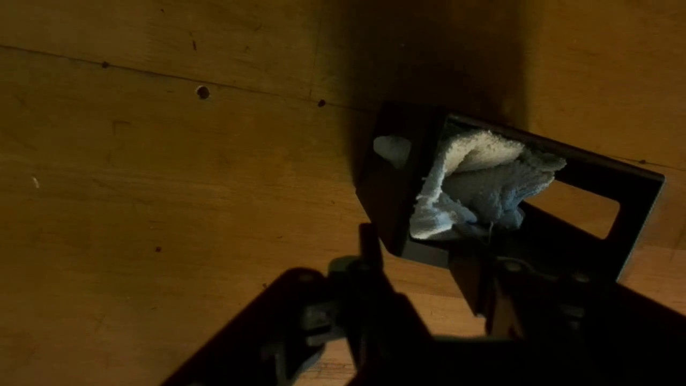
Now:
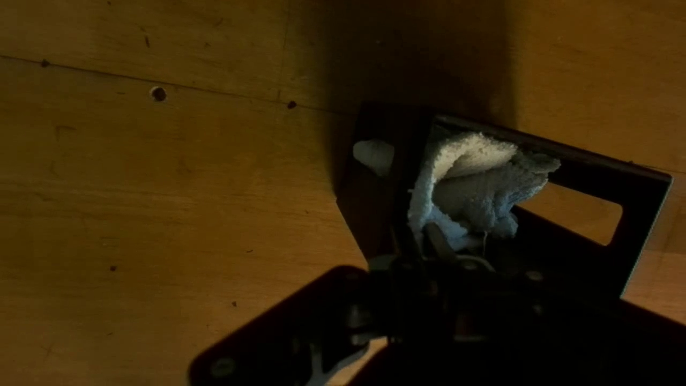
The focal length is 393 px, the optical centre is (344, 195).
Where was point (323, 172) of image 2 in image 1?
[349, 166]
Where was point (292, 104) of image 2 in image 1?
[322, 102]
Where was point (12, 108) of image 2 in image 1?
[76, 103]
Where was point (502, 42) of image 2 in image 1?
[519, 46]
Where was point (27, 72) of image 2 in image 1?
[90, 72]
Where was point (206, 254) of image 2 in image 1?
[241, 238]
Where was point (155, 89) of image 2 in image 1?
[200, 88]
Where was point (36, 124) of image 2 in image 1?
[96, 118]
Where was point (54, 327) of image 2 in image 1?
[105, 300]
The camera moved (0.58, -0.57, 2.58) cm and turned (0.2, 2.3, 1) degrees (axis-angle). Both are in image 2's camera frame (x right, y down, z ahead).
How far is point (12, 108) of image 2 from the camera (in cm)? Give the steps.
In image 1: (76, 103)
Lens distortion: small
Without the rotation = (76, 103) rotated by (-0.2, -2.3, -1) degrees = (51, 107)
Parallax in x = 51 - 12 = 39 px
Pixels from centre = 51 - 344 = -293 px
Depth = (focal length * move right - pixels from centre * move ahead) / parallax = (393 * 0.58 - (-293) * 2.58) / 39 = (227.94 - (-755.94)) / 39 = 983.88 / 39 = 25.2 cm
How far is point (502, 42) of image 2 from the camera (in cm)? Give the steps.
In image 1: (519, 46)
Lens distortion: small
Without the rotation = (519, 46) rotated by (-0.2, -2.3, -1) degrees = (498, 47)
Parallax in y = 47 - 42 = 5 px, too small to triangulate
Depth by eye: about 29.6 cm
